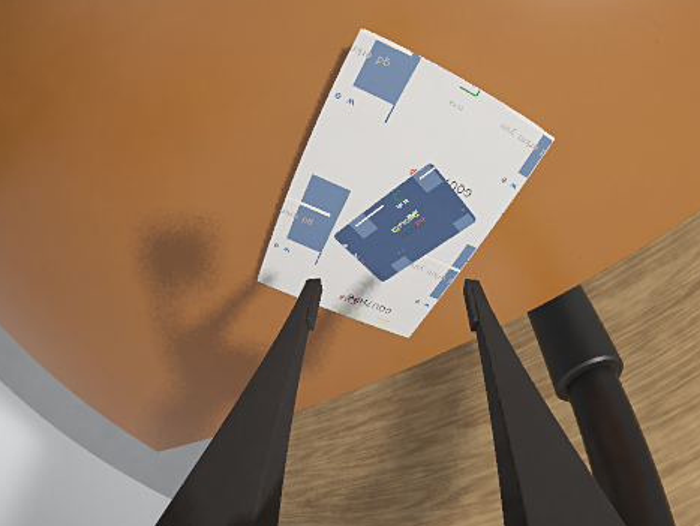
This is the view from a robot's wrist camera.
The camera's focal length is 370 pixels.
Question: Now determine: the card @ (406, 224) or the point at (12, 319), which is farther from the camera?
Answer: The point at (12, 319)

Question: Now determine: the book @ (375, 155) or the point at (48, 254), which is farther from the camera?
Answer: The point at (48, 254)

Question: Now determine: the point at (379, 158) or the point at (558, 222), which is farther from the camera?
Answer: The point at (558, 222)

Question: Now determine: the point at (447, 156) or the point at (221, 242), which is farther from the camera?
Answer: The point at (221, 242)

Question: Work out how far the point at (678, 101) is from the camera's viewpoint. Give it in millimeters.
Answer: 175 mm

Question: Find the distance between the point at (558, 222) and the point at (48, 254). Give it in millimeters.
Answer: 540 mm

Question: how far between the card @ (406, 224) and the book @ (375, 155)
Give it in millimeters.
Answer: 53 mm

